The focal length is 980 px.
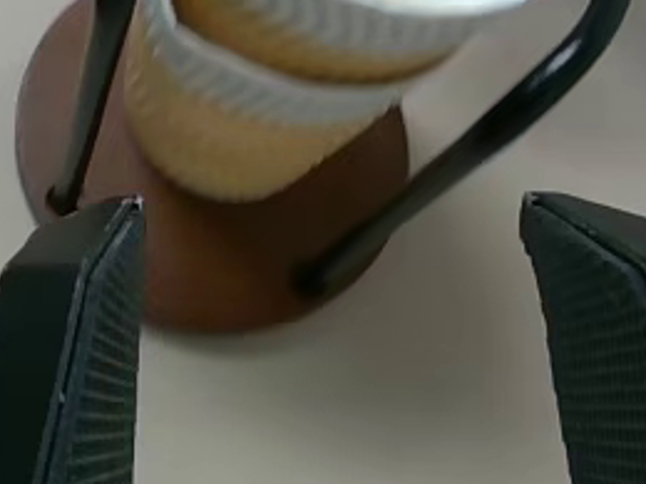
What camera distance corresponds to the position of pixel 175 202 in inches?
9.84

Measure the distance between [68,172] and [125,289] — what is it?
0.135m

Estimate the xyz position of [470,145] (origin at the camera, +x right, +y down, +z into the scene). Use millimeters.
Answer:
(25, -17, 167)

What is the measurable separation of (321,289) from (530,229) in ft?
0.477

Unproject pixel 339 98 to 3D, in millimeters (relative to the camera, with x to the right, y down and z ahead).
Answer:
(3, -27, 182)

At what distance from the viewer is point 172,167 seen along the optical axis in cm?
23.7

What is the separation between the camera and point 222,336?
24.7 centimetres

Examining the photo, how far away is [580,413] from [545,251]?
17mm

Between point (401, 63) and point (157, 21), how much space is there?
0.046m

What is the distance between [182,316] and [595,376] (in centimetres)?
16.4

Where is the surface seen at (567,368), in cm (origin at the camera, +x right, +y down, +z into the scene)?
(2.3, 1.2, 9.9)

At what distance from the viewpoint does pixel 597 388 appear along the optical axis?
3.55 inches

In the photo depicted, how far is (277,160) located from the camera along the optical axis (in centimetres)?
21.7

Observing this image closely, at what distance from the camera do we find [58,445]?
65 mm

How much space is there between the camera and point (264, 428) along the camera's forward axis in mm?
253

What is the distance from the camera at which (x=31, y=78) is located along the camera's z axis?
0.814 feet

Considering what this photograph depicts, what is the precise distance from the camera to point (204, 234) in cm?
25.1
